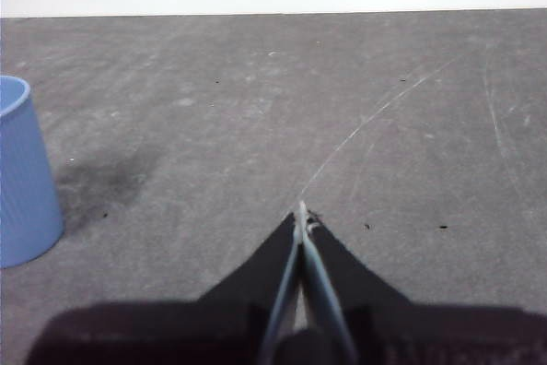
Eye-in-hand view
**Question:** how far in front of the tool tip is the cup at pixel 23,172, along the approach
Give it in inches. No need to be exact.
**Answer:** I'd say 4 inches.

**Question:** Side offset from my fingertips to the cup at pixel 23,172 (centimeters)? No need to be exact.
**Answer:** Just about 17 centimeters to the left.

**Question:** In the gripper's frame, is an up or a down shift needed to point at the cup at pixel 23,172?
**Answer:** Shift down.

